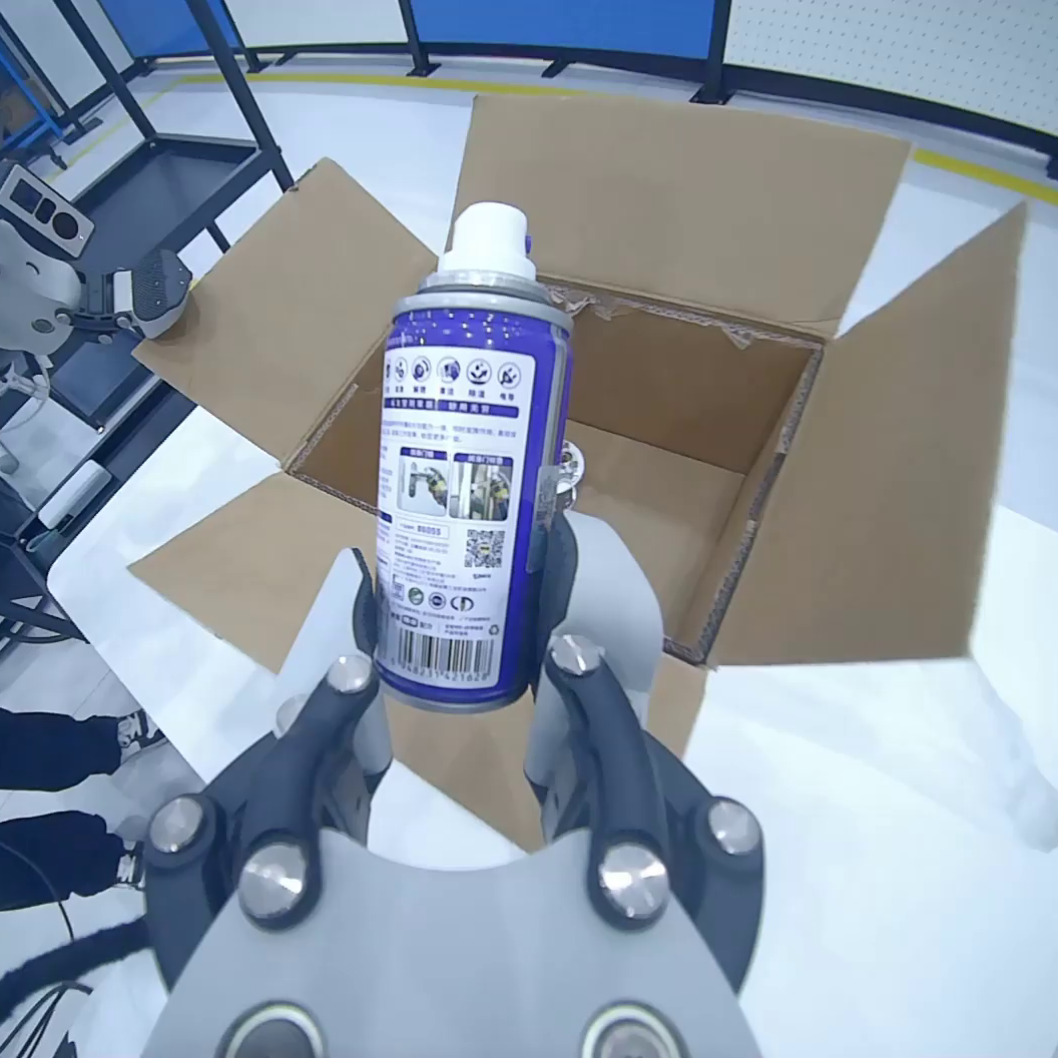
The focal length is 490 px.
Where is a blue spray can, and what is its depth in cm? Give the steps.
Position in the image: (467, 473)
Endpoints: (458, 713), (485, 201)
Size in pixels = √((485 − 458)² + (713 − 201)²) = 513 px
Real size ≈ 11.0 cm
Depth = focal length × real size ÷ size in pixels = 490 × 11.0 ÷ 513 = 10.5 cm
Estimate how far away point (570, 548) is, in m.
0.103
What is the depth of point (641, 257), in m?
0.320
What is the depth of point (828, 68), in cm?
150.6
